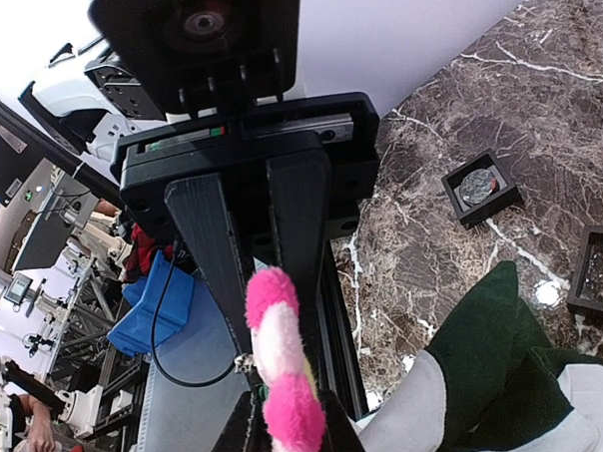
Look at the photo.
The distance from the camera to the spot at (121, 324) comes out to 64.5 cm.
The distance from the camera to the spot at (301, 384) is 6.2 cm.
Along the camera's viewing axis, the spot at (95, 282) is 319.1 cm out.
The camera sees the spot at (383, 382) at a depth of 29.6 cm.
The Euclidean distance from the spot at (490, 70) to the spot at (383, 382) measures 44.9 cm.
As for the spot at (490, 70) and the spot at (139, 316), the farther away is the spot at (139, 316).
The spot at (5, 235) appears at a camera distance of 375.3 cm.
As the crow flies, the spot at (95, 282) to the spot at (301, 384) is 388.0 cm.
